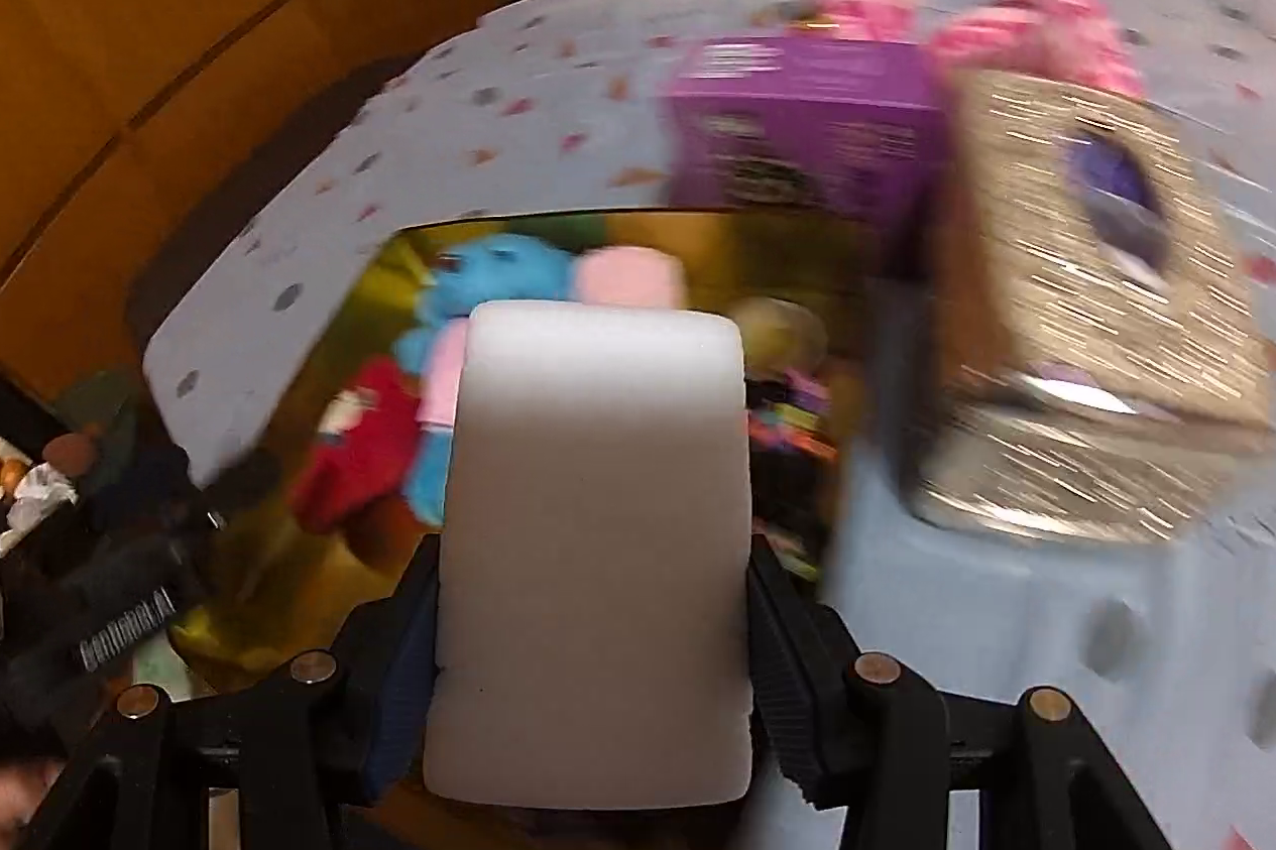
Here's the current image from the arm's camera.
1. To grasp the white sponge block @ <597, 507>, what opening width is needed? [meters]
0.054
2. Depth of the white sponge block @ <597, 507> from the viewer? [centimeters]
10.8
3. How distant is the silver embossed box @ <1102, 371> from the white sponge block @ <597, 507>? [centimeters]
12.9
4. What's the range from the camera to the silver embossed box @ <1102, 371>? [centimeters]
11.6
